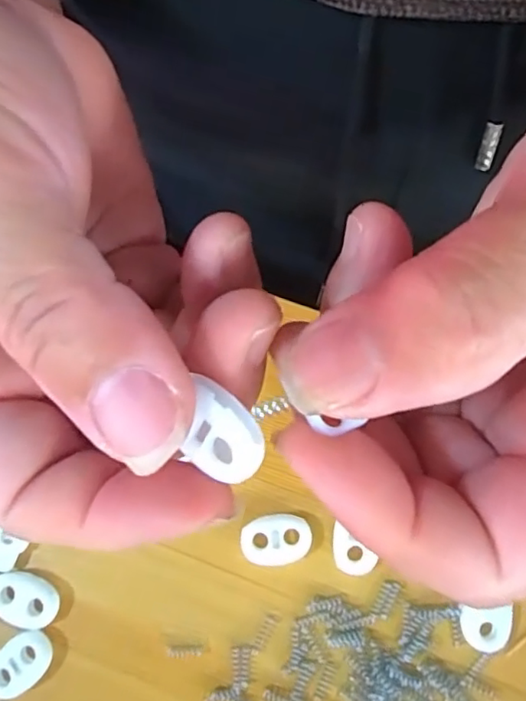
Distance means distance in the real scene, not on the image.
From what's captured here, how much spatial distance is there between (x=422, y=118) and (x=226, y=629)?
18.3 centimetres

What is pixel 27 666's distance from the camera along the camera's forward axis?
18.6 cm

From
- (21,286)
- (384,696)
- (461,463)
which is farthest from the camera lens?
(384,696)

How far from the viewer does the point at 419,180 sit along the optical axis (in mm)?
220

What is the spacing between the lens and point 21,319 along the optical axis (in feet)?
0.30

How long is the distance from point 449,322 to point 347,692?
0.14m

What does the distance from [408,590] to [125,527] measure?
0.389 feet

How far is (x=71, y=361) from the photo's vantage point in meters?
0.09

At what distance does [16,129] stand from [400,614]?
0.564ft

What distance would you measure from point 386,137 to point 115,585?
0.18 meters

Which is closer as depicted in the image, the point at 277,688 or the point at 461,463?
the point at 461,463

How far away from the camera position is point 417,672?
7.11 inches

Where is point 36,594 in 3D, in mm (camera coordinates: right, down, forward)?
(-73, 79, 190)

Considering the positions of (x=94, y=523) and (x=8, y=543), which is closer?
(x=94, y=523)

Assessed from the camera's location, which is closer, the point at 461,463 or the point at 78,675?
the point at 461,463

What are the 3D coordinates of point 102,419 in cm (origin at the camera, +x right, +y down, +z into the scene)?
(-2.7, 1.1, 9.6)

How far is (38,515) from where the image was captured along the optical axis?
0.346 ft

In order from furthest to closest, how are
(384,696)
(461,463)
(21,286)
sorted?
(384,696) > (461,463) > (21,286)

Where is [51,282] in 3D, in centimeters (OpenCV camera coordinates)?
(-3.3, -1.1, 9.1)

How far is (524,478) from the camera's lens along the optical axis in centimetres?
9.7

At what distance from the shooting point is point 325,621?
0.18m

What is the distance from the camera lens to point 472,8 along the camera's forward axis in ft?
0.56
